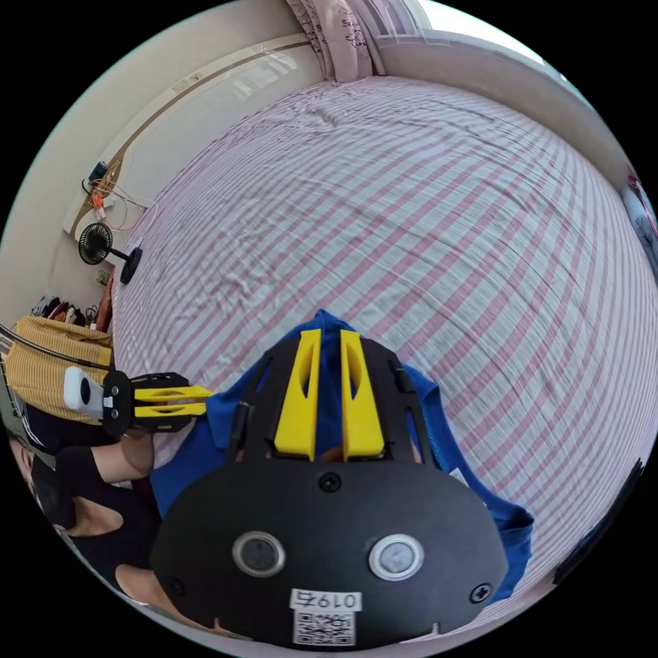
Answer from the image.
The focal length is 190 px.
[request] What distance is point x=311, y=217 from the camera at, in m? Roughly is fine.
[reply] approximately 0.35 m
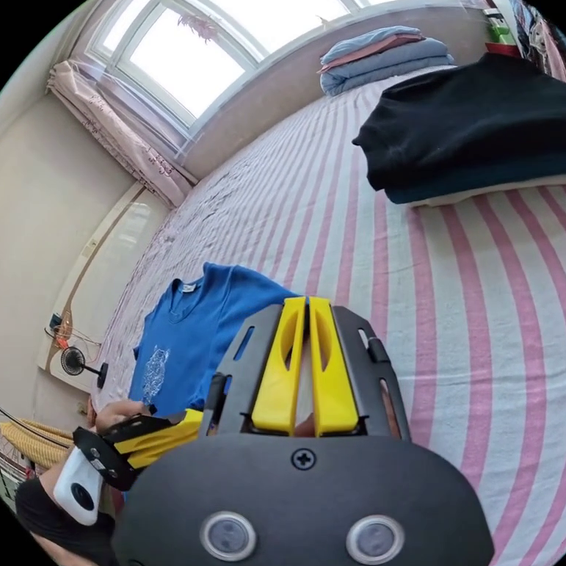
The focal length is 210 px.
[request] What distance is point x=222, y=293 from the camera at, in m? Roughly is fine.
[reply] approximately 0.45 m
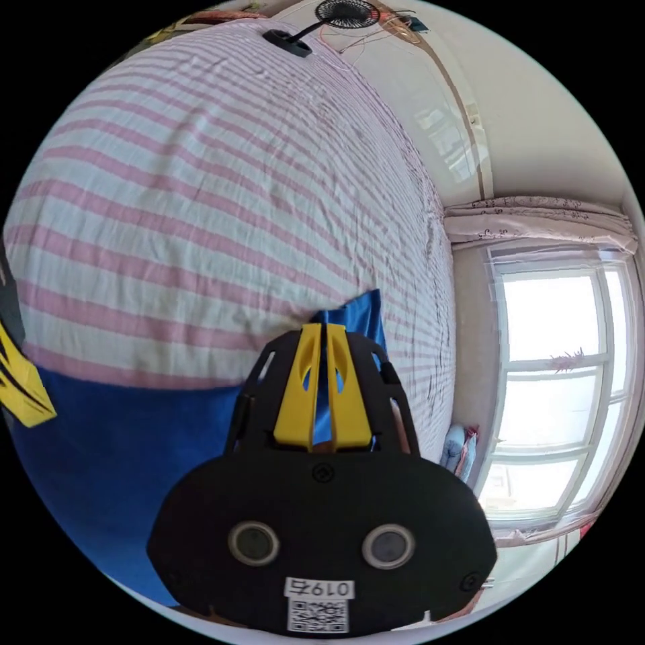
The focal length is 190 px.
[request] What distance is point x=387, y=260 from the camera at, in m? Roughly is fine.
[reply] approximately 0.47 m
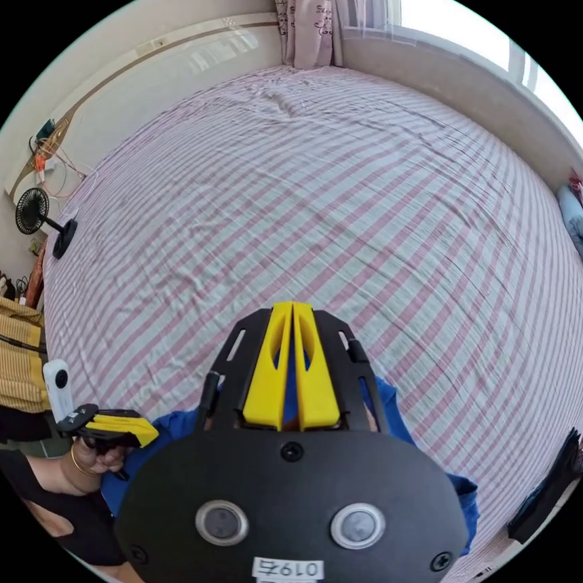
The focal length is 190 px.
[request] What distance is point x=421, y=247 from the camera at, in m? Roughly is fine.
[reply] approximately 0.30 m
